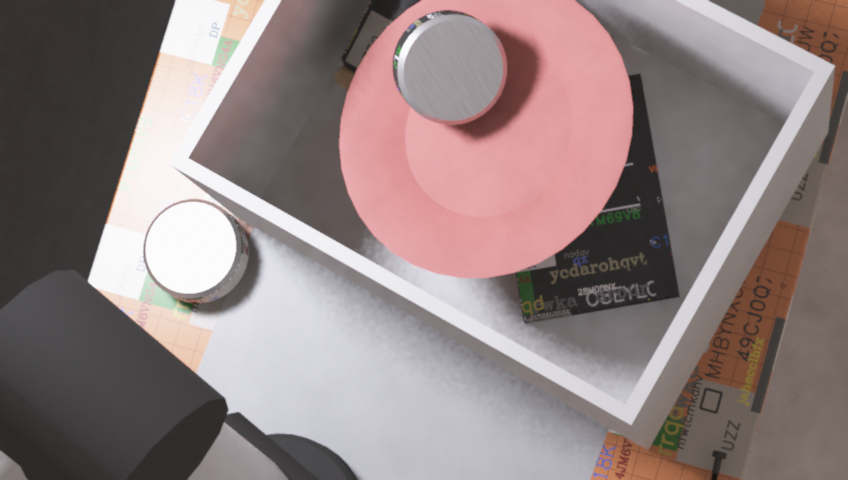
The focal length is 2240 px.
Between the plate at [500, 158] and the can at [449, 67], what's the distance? Around 0.08 m.
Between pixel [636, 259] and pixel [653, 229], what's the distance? Around 0.03 m.
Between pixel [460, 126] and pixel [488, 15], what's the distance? Around 0.09 m.
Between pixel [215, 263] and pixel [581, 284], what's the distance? Around 0.30 m.
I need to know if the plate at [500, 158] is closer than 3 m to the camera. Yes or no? yes
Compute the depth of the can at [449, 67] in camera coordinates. Roughly 1.70 m from the viewpoint.
